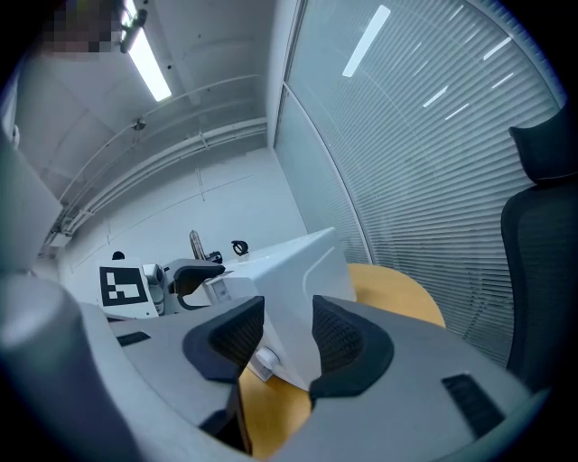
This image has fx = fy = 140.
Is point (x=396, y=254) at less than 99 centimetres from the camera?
yep

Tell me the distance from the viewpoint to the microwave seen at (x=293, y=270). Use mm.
204

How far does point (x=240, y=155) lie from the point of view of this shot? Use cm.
219.0

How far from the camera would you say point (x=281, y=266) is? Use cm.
18.7

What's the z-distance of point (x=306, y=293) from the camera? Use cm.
20.7

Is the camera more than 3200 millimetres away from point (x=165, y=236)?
nope

